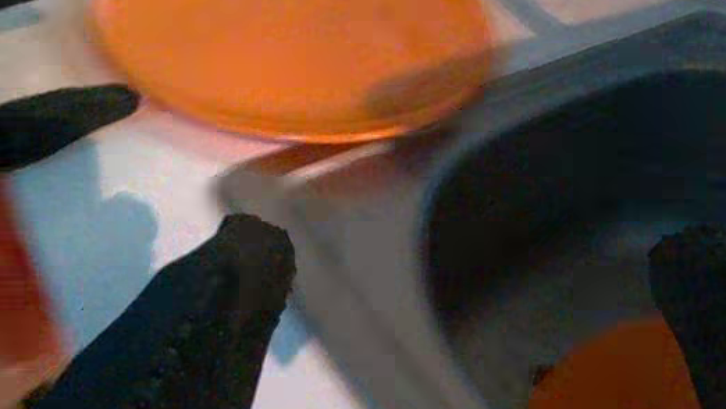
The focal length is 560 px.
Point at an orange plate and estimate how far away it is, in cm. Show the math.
Pixel: (376, 38)
Edges: (99, 36), (491, 47)
Apparent span = sqrt((491 - 99)^2 + (47 - 36)^2) = 392 px
Real span ≈ 22.0 cm
Depth = focal length * real span / apparent span = 560 * 22.0 / 392 = 31.4 cm
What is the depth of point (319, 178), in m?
0.26
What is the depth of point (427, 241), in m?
0.25
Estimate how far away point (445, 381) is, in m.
0.20
